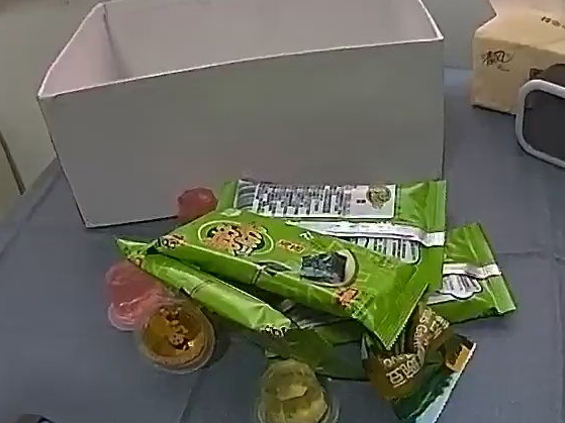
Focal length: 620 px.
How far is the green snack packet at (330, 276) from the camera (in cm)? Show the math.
Actual span ~ 13.4 cm
Edges: (194, 220), (412, 310)
Apparent span = sqrt((412 - 194)**2 + (310 - 220)**2) = 236 px
Distance from the camera = focal length * actual span / apparent span = 620 * 13.4 / 236 = 35.2 cm
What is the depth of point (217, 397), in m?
0.344
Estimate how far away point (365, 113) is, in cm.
42.8
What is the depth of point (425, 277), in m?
0.353
